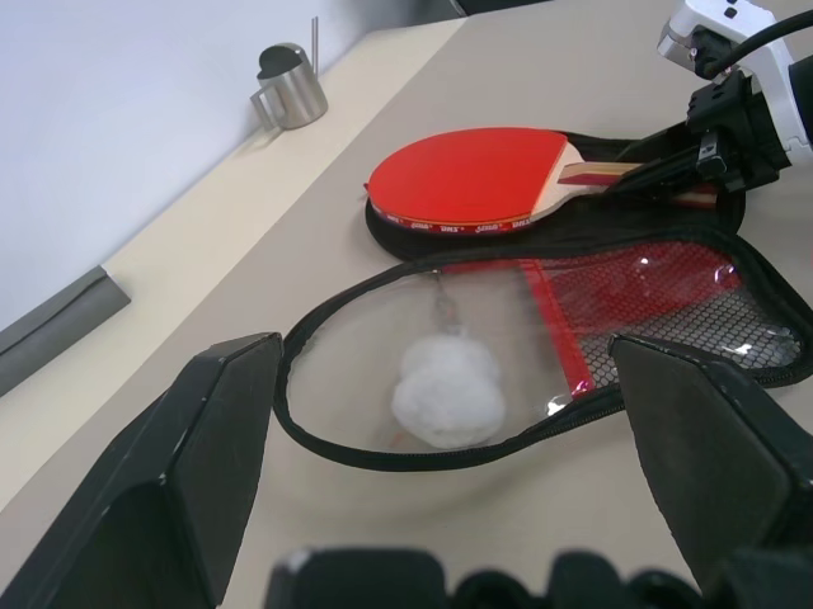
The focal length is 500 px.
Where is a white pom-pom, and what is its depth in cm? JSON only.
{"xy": [450, 405], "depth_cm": 23.6}
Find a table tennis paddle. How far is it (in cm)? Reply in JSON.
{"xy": [489, 180], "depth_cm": 37.4}
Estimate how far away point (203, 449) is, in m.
0.066
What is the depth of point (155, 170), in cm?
60.4
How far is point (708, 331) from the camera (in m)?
0.247
